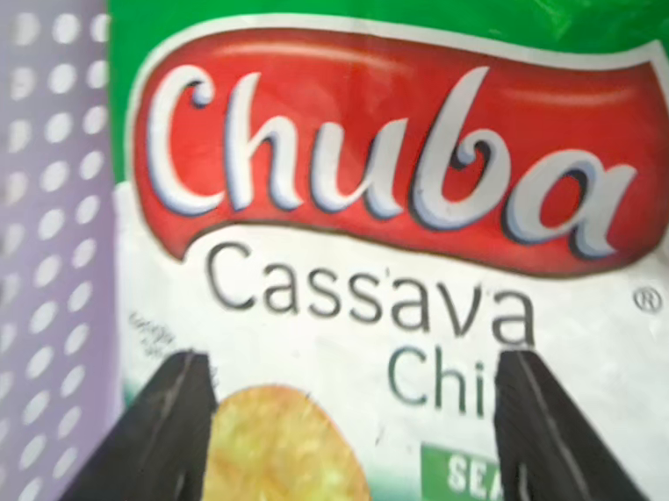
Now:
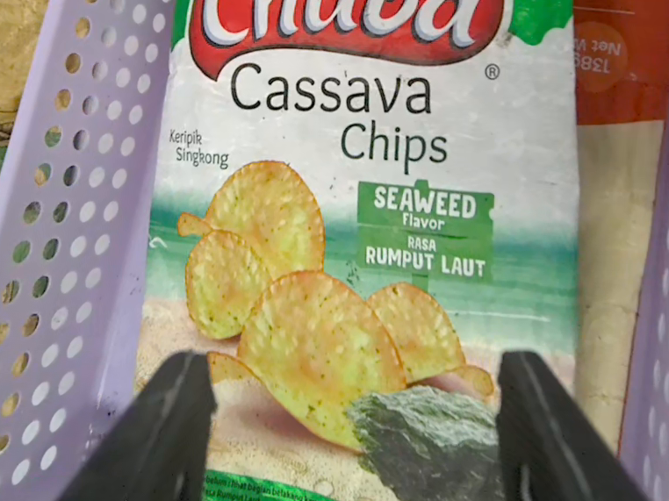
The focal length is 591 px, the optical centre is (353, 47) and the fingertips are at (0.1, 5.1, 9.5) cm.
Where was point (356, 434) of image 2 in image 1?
out of view
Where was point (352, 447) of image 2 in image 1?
out of view
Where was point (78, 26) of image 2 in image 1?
out of view
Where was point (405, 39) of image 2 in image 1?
[489, 237]
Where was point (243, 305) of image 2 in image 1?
out of view
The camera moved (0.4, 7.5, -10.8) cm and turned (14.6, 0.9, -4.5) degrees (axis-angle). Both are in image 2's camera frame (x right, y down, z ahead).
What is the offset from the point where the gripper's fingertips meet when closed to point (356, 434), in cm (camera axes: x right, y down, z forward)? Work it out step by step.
Same point in image 1: out of view, so can't triangulate
Depth by eye ≈ 22.0 cm
Right of the camera ≈ 0.1 cm
Down from the camera ≈ 13.5 cm
Offset = (right, down, depth) − fingertips = (0.1, 13.5, 22.0) − (0.1, 5.1, 9.5) = (0.0, 8.4, 12.5) cm
Between the fingers? no
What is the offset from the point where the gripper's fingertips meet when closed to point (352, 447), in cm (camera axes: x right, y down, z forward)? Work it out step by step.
Same point in image 1: out of view, so can't triangulate
Depth by eye ≈ 22.1 cm
Right of the camera ≈ 0.0 cm
Down from the camera ≈ 14.0 cm
Offset = (right, down, depth) − fingertips = (0.0, 14.0, 22.1) − (0.1, 5.1, 9.5) = (-0.1, 8.9, 12.6) cm
Between the fingers? no
